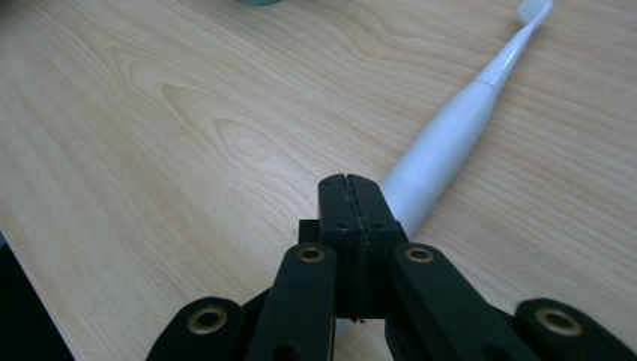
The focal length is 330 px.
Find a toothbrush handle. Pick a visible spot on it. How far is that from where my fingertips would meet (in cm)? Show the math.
Where the fingertips would meet: at (343, 199), depth ~ 11.2 cm
Toothbrush handle: at (416, 181), depth ~ 14.6 cm
Ahead = object depth - fingertip depth = 14.6 - 11.2 = 3.4 cm
Right of the fingertips ~ 3.5 cm
Down from the fingertips ~ -0.6 cm
Total distance = sqrt(ahead**2 + right**2 + down**2) = sqrt(3.4**2 + 3.5**2 + (-0.6)**2) = 4.9 cm
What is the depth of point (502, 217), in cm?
15.1
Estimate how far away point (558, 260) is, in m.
0.139
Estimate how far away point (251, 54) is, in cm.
22.8
